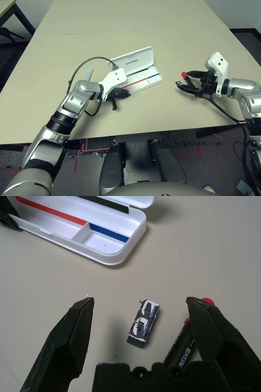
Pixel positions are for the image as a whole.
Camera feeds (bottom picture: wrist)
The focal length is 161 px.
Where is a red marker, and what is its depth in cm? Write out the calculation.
Location: (186, 338)
Endpoints: (175, 341), (193, 351)
Size in pixels = sqrt((193 - 175)**2 + (351 - 341)**2) = 21 px
True size ~ 1.7 cm
Depth = focal length * true size / size in pixels = 161 * 1.7 / 21 = 13.0 cm
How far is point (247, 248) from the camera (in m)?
0.197
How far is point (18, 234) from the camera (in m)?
0.212
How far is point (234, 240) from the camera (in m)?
0.203
